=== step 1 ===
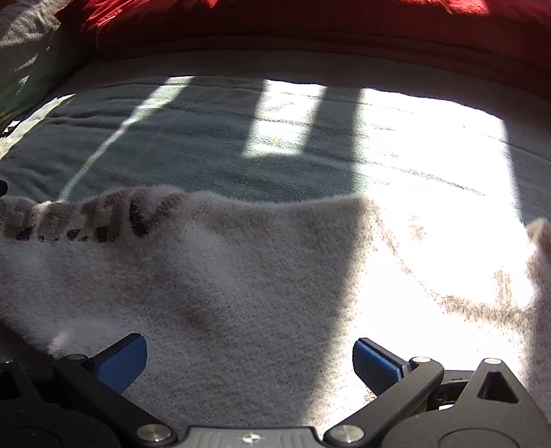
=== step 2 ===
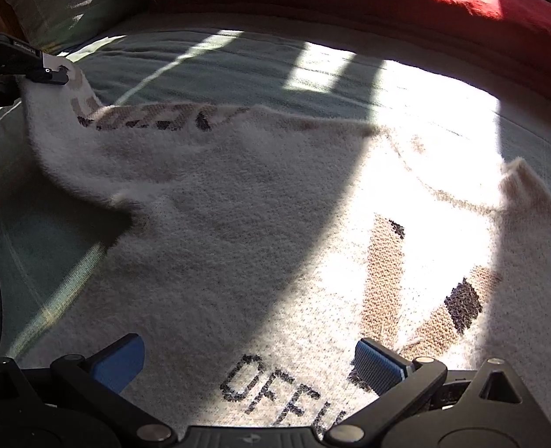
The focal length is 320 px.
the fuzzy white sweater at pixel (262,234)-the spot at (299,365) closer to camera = the spot at (299,365)
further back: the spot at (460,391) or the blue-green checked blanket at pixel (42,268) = the blue-green checked blanket at pixel (42,268)
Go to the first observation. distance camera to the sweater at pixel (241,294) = 22 centimeters
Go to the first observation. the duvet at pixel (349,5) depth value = 42 centimeters
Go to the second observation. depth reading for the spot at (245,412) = 17 centimeters
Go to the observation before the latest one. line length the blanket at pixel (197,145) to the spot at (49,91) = 76 centimeters
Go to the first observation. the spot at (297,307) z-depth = 21 centimeters
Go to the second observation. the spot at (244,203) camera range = 26 centimeters
